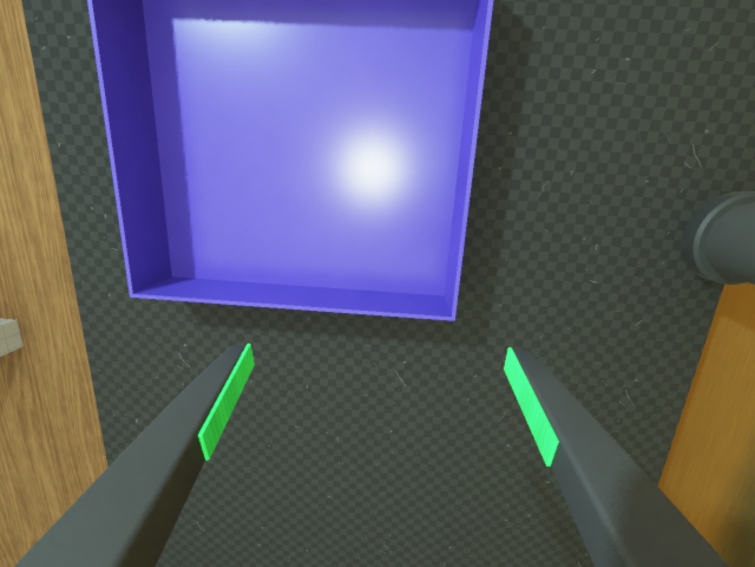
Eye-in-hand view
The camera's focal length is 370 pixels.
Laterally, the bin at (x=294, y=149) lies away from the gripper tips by 89 millimeters left.
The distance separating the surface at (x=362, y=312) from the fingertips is 221 millimeters.
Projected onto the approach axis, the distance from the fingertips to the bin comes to 290 millimeters.
